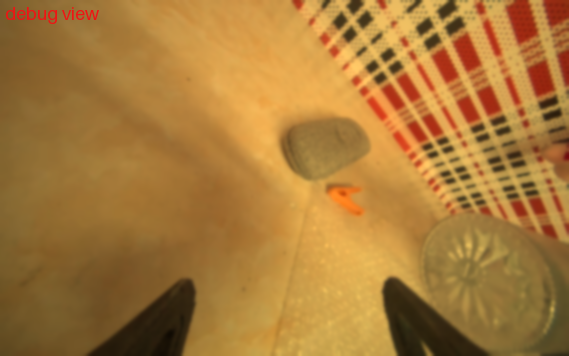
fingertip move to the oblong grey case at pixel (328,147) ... right by 43 mm; up by 18 mm; forward by 137 mm
